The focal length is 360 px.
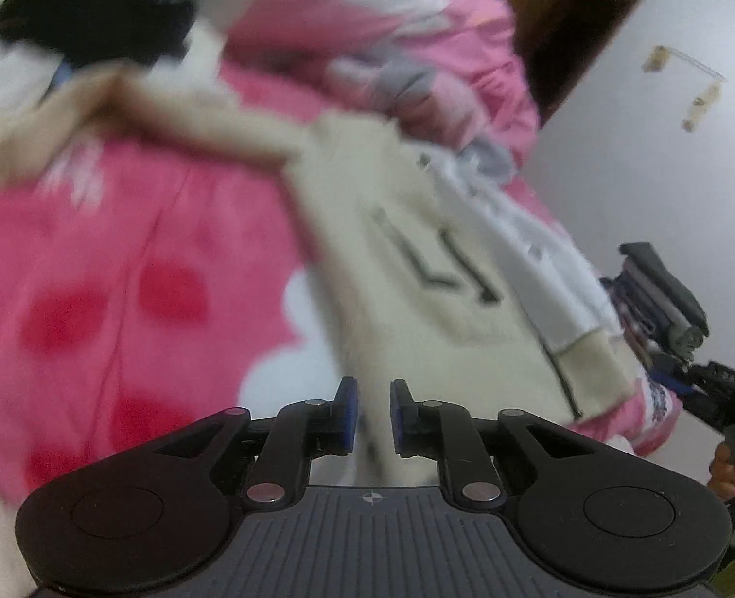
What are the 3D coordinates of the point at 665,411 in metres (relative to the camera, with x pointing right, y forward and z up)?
(0.587, 0.515, -0.221)

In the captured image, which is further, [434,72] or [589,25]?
[589,25]

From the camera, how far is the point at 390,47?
61.6 centimetres

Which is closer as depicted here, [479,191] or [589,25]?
[479,191]

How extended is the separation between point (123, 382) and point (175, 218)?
128mm

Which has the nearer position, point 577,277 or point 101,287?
point 101,287

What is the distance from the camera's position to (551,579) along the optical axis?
0.037 metres

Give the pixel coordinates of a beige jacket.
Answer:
[421, 321]

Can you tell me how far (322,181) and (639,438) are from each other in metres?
0.653

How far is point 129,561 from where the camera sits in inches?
1.42

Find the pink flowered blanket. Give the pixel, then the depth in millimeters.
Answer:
[130, 297], 162 millimeters

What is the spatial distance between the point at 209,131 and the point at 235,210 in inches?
3.81

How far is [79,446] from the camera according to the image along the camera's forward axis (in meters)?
0.107

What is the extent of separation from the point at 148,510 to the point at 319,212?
26.9 cm

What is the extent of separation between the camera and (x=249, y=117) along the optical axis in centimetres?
30.1

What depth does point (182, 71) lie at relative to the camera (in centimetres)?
35.5

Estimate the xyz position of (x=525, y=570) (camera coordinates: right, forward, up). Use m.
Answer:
(0.024, 0.040, -0.041)

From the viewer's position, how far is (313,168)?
33.4cm

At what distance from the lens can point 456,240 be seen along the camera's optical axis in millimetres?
421
